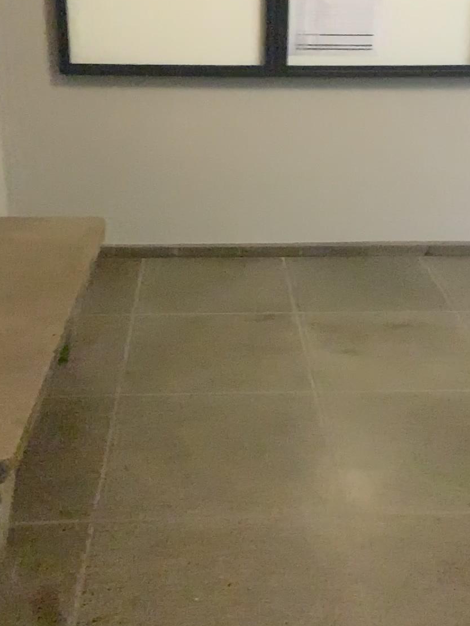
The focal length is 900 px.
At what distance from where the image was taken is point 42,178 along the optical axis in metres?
4.21

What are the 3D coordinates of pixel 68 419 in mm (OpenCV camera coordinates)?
(-537, 341, 2925)

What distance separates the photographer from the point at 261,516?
247 centimetres

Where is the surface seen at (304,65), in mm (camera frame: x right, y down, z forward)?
(315, -1129, 4018)

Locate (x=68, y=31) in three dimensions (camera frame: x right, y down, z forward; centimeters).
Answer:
(-74, -125, 394)

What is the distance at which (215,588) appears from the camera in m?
2.20

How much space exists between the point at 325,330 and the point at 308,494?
1.12 meters

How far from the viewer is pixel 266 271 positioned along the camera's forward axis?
13.7 ft

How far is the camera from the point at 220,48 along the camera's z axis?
400cm

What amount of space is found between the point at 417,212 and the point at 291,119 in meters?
0.78

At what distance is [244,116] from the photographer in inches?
162

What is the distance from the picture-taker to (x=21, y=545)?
234cm

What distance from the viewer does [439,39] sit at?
13.1 feet

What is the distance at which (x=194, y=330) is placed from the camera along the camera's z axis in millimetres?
3572
